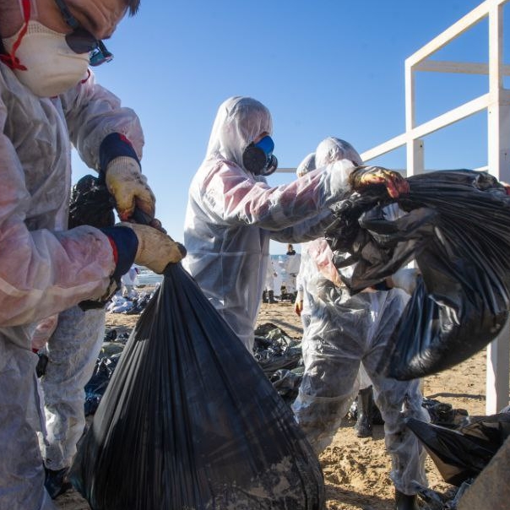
<question>Depth reading at the worker in white protective suit near (355, 349) (mm)? Return JSON.</question>
<answer>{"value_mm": 2492}</answer>
<question>Please tell me the depth of the large black plastic bag near (200, 450) as seen from the camera. Report lengths in mm. Return JSON.</question>
<answer>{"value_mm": 1172}</answer>
<question>Find the depth of the white face mask near (46, 61). Report lengths in mm. Return JSON.</question>
<answer>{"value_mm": 1167}</answer>
<question>depth of the spot at (167, 442)
Report lengths in mm. Return JSON.</question>
<answer>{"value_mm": 1199}</answer>
<question>Please compare the spot at (31, 287) and the spot at (147, 439) and say which is nearer to the camera. Return JSON.</question>
<answer>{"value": "spot at (31, 287)"}</answer>
<question>distance camera the spot at (210, 427)
Report lengths in mm. Return JSON.</question>
<answer>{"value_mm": 1186}</answer>
<question>How far is the worker in white protective suit near (355, 349) from the white face mask near (46, 61) (mm)? Return JSON.</question>
<answer>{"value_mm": 1686}</answer>
<question>What's the 3D distance the spot at (147, 439) to the large black plastic bag near (200, 450) (mm)? Return JSON.</question>
<answer>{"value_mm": 114}</answer>
